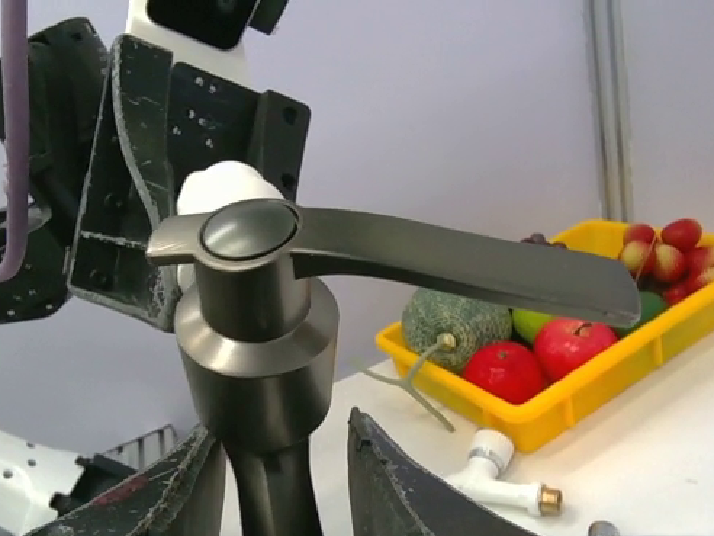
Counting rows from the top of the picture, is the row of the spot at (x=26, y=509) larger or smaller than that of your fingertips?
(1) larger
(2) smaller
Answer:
(1) larger
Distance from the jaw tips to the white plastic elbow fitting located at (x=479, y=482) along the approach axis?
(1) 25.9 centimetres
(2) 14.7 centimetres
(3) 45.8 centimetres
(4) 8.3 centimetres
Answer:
(2) 14.7 centimetres
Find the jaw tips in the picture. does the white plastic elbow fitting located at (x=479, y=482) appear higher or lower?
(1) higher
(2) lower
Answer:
(2) lower
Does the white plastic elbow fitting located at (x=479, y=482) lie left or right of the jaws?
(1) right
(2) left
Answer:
(1) right
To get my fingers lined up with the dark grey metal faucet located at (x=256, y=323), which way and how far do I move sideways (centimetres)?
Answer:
left: 0.4 centimetres
